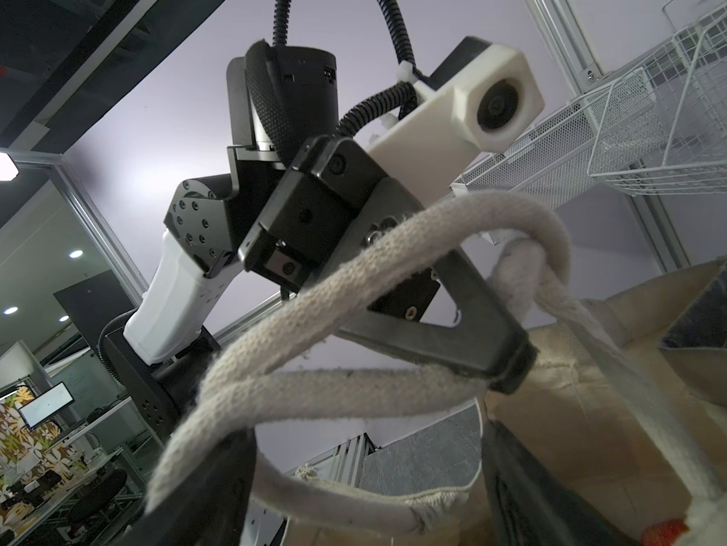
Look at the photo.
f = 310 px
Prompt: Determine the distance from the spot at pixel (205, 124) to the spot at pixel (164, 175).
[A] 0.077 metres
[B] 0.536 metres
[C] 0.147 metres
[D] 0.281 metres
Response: C

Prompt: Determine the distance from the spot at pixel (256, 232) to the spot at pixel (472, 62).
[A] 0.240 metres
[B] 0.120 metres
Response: B

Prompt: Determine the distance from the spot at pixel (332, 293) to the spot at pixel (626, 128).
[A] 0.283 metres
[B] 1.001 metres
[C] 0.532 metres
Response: C

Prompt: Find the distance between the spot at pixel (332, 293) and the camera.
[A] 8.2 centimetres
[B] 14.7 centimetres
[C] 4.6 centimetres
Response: A

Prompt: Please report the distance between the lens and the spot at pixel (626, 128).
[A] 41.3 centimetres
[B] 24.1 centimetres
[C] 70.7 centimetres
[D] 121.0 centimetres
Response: A

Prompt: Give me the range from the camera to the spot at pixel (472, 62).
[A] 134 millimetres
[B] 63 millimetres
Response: A

